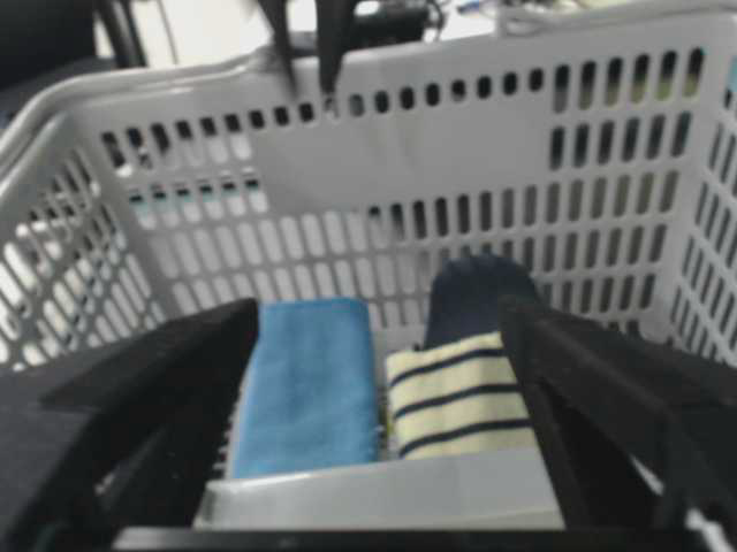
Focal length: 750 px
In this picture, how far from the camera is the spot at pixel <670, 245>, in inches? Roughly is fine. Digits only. 20
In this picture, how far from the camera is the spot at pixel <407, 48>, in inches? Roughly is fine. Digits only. 17
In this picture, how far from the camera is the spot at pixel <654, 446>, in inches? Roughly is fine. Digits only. 3
